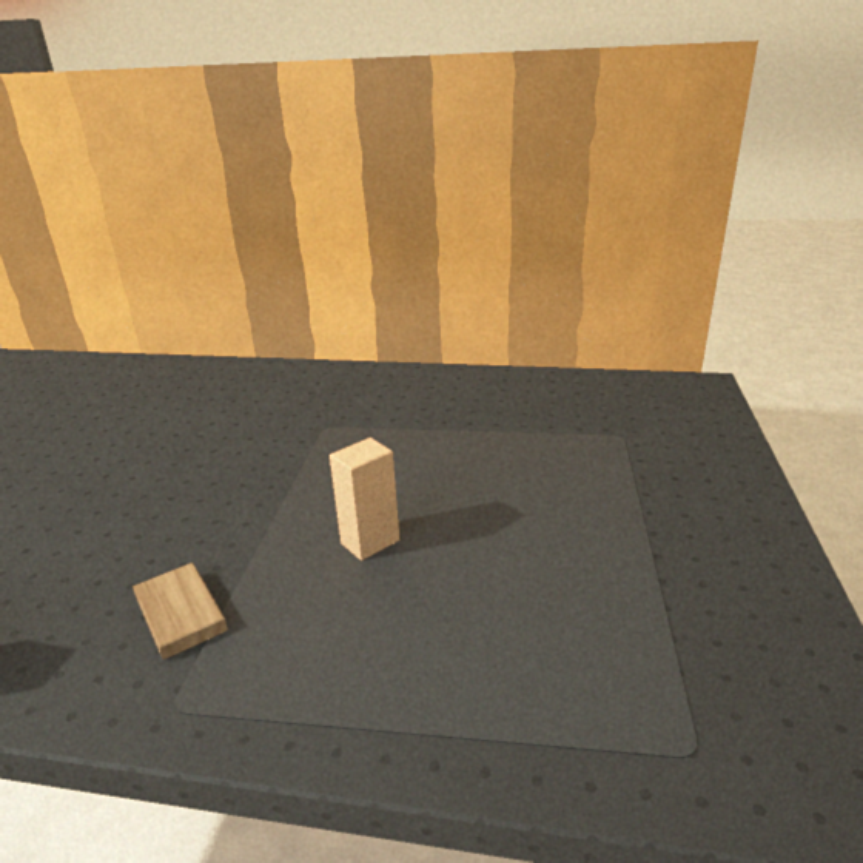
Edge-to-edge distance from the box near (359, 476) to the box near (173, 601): 9.6 cm
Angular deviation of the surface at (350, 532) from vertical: 0°
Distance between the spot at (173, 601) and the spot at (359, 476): 14.0 cm
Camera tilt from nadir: 61°
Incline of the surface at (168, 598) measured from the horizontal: 0°
